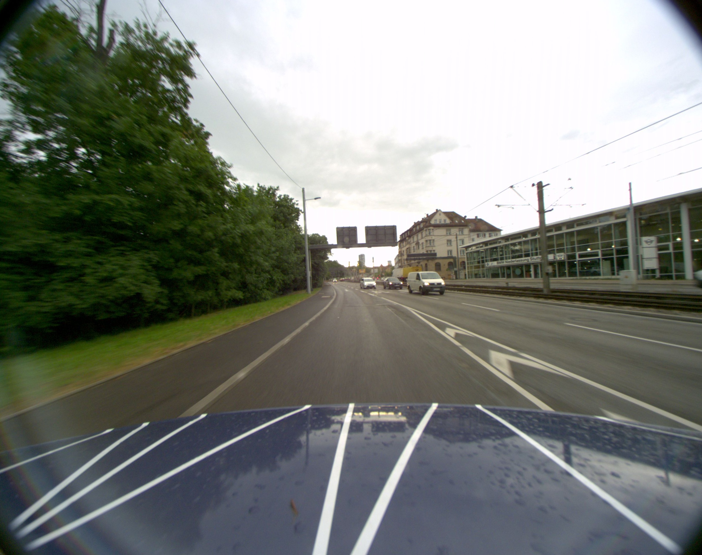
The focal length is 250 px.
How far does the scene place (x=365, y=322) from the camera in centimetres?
890

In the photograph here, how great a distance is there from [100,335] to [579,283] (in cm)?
3918

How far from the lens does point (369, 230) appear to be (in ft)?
105

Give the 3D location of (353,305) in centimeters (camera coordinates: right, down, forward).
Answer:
(8, 147, 1410)

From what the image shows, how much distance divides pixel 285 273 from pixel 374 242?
11.9 meters

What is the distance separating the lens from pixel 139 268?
328 inches

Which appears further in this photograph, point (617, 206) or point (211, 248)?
point (617, 206)

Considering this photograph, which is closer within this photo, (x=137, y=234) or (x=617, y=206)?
(x=137, y=234)

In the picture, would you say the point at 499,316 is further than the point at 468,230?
No

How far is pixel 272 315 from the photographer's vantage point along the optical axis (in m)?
10.8

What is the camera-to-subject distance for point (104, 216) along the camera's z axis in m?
8.93

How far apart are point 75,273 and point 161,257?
276 cm

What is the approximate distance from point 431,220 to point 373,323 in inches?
2882

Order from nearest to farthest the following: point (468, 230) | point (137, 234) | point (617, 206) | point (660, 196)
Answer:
1. point (137, 234)
2. point (660, 196)
3. point (617, 206)
4. point (468, 230)

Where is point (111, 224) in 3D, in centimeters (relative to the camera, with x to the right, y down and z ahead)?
(-831, -192, 852)

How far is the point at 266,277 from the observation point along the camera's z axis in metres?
18.8

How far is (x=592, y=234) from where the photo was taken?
67415 millimetres

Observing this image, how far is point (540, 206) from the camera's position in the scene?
16350mm

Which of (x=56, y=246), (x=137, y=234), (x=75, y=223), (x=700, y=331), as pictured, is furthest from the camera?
(x=137, y=234)

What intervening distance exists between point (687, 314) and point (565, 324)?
4.81m

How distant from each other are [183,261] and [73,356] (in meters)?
5.49

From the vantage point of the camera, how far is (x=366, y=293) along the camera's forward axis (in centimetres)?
2297

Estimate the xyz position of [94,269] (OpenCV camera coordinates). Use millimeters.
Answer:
(-8531, -356, 8155)
